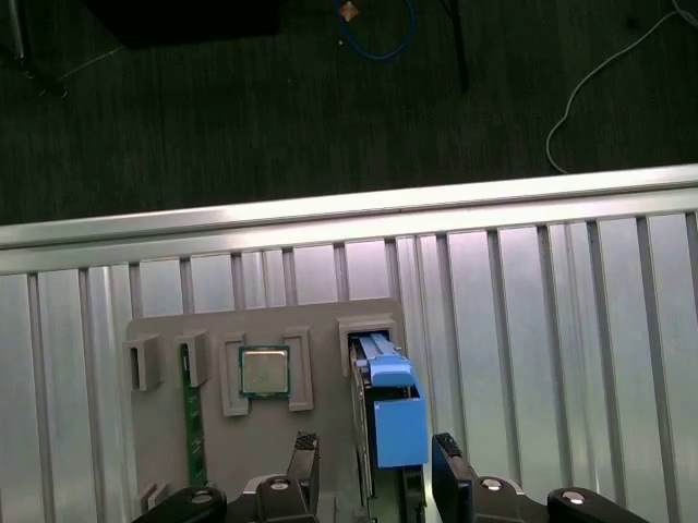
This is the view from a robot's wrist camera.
what depth is the grey holder @ (x=328, y=328) at
Measure in centimeters. Number only.
32
distance from camera to the spot at (x=337, y=380)? Measure in centimeters. Number only.
32
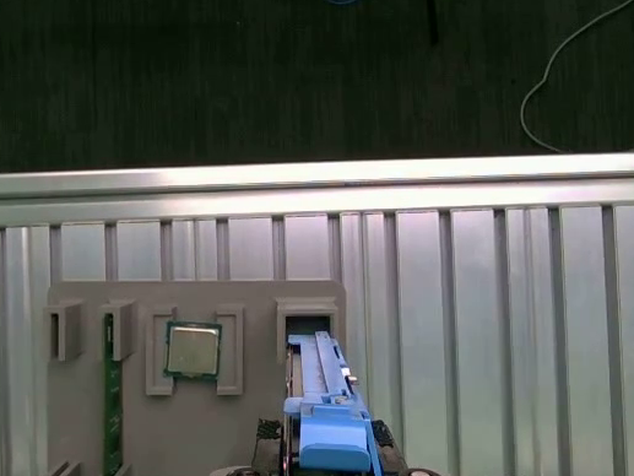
what depth is the processor chip @ (x=194, y=350) at
Measure in centimeters. Number only.
32
distance from camera to the spot at (x=131, y=407)? Measure in centimeters. Number only.
33
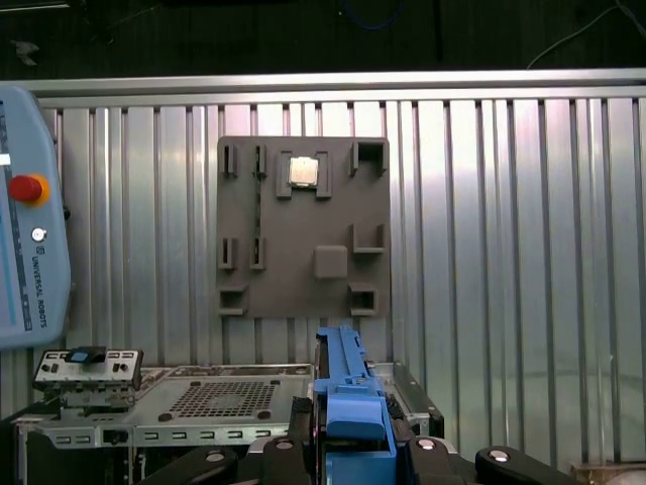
what depth is the spot at (x=511, y=304) at
Measure in centimeters. Number only.
49
distance from camera to the spot at (x=625, y=466)? Measure in centimeters. Number only.
48
